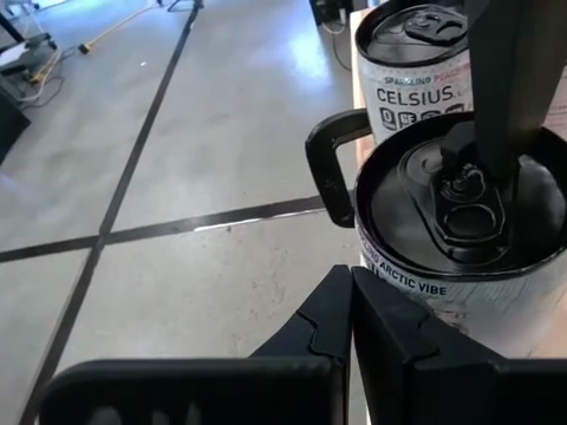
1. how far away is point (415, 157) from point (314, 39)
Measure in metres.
2.44
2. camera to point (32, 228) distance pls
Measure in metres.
2.04
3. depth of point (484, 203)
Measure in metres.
0.09
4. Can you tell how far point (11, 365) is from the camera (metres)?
1.50
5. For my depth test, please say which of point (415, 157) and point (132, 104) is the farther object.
point (132, 104)
